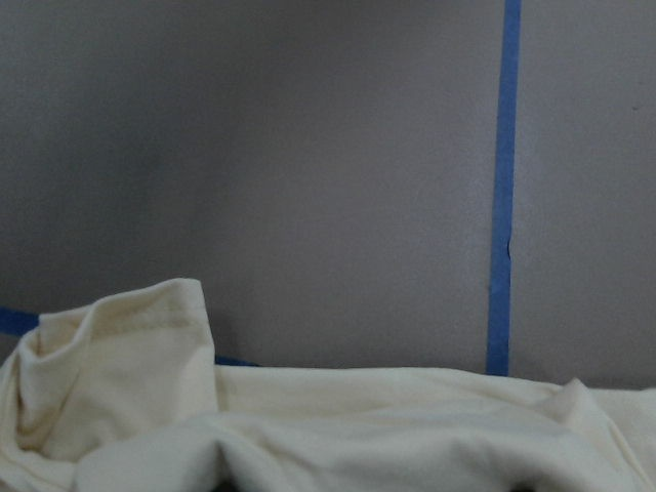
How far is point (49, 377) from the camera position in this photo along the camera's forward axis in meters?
0.18

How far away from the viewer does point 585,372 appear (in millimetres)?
211

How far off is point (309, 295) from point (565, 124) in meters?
0.17

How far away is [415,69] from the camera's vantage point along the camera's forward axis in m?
0.27

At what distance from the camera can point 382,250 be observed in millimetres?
225

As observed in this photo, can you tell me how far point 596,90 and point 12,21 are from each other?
33.0 cm

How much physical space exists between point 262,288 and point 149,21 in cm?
17.0

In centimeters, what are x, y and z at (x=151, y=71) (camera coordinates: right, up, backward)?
(-9.5, 9.3, -25.3)

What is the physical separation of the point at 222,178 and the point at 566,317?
0.18 m

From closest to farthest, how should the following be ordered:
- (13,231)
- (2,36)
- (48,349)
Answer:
(48,349)
(13,231)
(2,36)

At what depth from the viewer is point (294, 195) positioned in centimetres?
23.3

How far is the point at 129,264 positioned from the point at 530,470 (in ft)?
0.59

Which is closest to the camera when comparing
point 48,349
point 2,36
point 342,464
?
point 342,464

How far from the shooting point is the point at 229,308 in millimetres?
209

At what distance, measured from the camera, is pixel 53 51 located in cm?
25.2

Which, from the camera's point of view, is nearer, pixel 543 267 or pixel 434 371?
pixel 434 371

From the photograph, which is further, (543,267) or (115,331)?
(543,267)

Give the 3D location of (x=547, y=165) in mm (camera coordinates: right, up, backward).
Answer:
(116, 42, -252)

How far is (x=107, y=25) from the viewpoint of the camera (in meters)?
0.26

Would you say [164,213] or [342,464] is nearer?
[342,464]

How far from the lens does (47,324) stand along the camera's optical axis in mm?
190

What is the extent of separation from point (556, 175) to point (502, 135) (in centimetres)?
3.5

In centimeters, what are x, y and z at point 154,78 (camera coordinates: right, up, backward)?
(-9.3, 8.8, -25.2)
